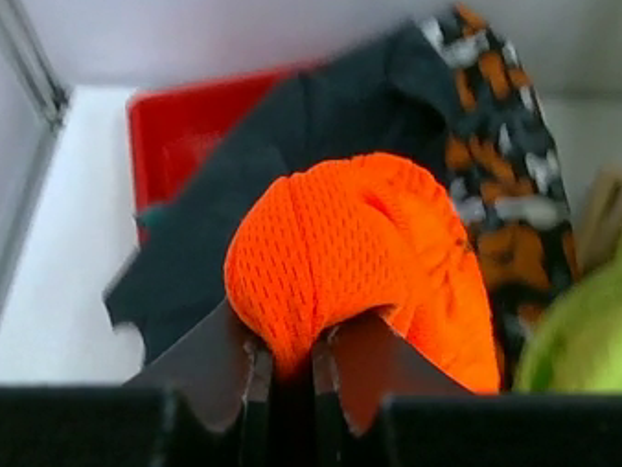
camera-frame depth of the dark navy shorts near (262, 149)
63.3 cm.
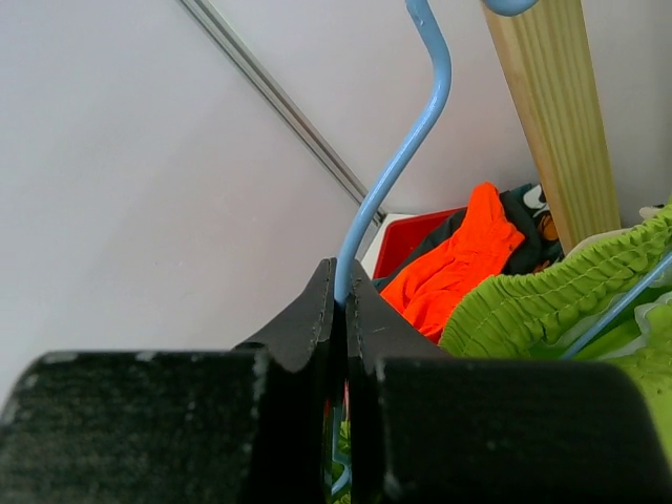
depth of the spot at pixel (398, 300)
67.6 cm.
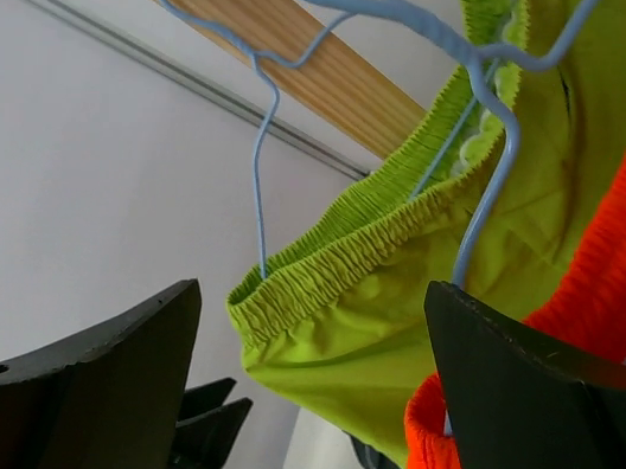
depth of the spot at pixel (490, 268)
34.8 cm.
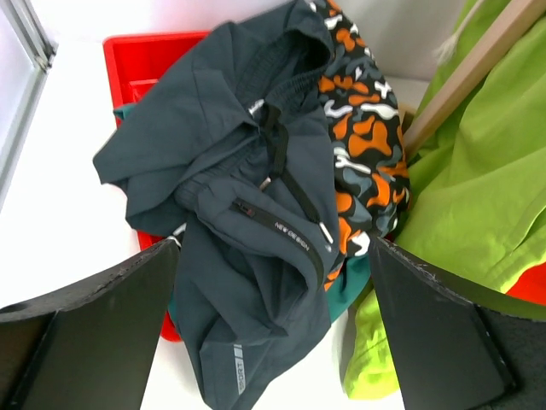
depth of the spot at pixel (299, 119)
40.6 cm.
